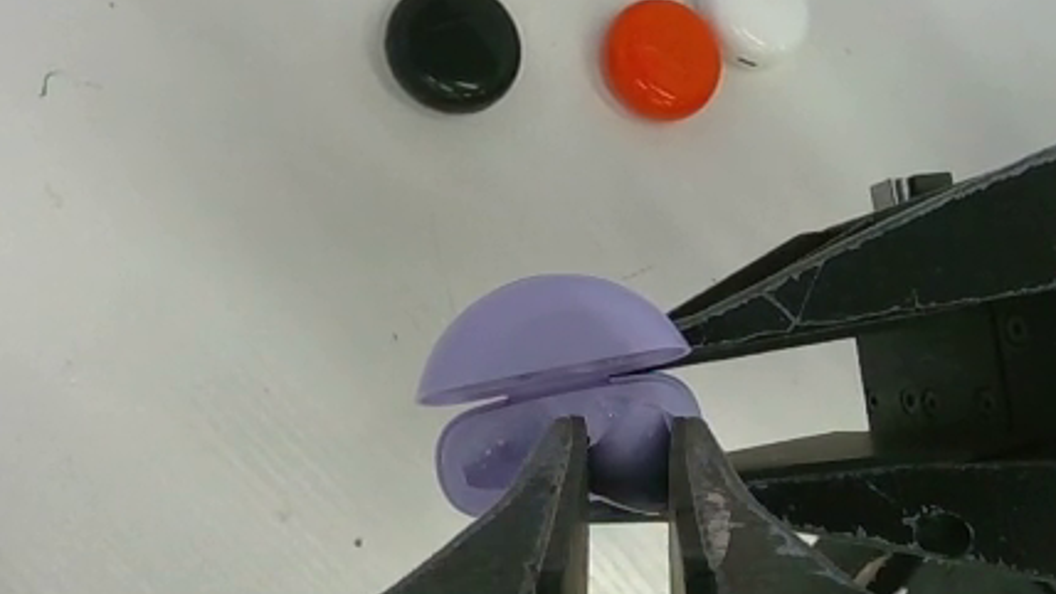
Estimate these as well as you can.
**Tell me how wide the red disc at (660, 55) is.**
4.8 centimeters

